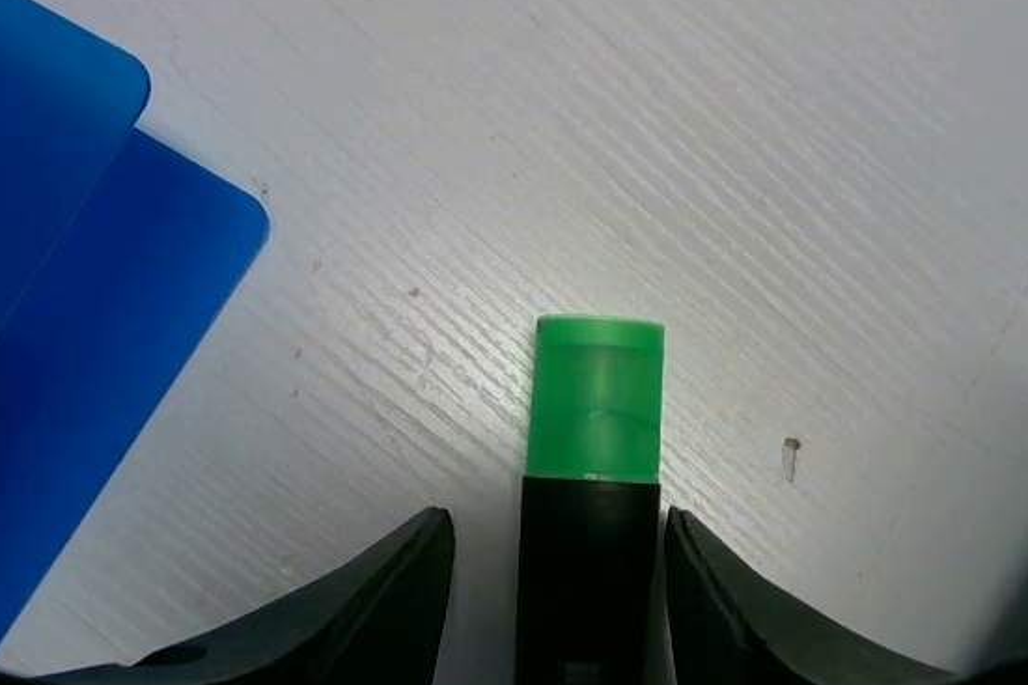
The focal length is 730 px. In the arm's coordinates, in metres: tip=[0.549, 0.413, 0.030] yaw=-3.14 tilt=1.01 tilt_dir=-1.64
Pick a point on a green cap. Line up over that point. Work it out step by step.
Green cap: pixel (597, 364)
Where the gripper would land: (557, 527)
Error right in the picture ≈ 0.006 m
Error up in the picture ≈ 0.031 m
Picture right, in the arm's axes = (cos(yaw), sin(yaw)) = (cos(-3.14), sin(-3.14)) = (-1.000, -0.002)
Picture up, in the arm's axes = (-sin(yaw), cos(yaw)) = (0.002, -1.000)
Move = error right · picture right + error up · picture up = 0.006 · (-1.000, -0.002) + 0.031 · (0.002, -1.000) = (-0.006, -0.031) m
Goal = tip + move = (0.549, 0.413) + (-0.006, -0.031) = (0.543, 0.382) m
Length of the move = √((-0.006)² + (-0.031)²) = 0.032 m
Already lined up (within 0.02 m)? 0.032 ≥ 0.02, so no
